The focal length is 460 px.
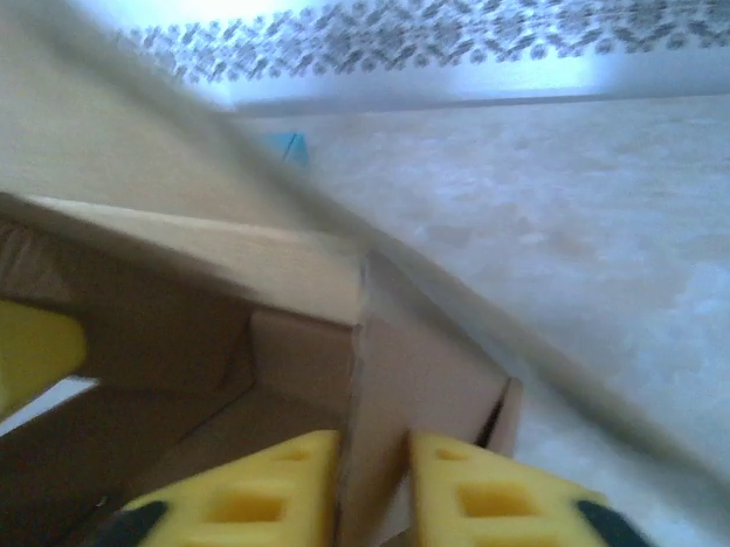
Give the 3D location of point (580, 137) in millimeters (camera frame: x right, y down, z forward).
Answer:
(190, -120, 403)

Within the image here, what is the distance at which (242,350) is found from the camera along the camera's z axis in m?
0.228

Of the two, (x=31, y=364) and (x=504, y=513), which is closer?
(x=504, y=513)

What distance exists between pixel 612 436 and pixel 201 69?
58.9cm

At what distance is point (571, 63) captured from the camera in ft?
1.485

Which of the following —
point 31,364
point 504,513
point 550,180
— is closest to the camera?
point 504,513

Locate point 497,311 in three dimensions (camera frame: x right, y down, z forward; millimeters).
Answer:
(80, 23, 276)

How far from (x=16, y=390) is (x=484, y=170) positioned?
1.160 ft

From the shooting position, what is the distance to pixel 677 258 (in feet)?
0.920

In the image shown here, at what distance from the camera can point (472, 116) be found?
46.8 cm

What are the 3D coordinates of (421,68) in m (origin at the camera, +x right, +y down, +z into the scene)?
(0.061, -0.222, 0.498)

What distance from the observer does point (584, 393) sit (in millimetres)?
227

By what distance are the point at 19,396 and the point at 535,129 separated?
1.404 feet

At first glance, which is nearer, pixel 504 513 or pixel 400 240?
pixel 504 513

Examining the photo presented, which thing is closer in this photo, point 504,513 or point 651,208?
point 504,513

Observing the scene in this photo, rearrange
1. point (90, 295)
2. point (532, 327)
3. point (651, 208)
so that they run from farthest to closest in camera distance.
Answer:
point (651, 208) → point (532, 327) → point (90, 295)

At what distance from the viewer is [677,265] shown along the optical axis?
276 mm

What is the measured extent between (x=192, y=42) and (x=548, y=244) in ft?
1.603

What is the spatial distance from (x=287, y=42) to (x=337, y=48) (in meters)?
0.060

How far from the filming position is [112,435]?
190 mm

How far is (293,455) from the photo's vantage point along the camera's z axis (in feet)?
0.260

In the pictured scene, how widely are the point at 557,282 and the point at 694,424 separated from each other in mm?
105

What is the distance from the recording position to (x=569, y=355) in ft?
0.802
